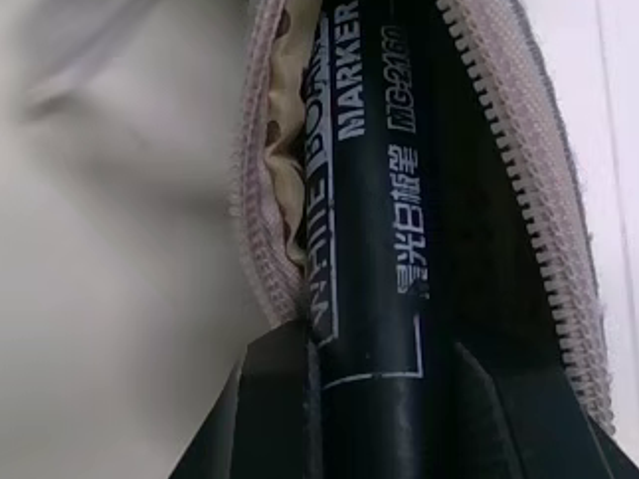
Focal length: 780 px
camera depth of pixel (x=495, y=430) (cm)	7
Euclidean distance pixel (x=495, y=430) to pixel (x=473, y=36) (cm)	4
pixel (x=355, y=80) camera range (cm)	10
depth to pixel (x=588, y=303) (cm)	9
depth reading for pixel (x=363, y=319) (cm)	9
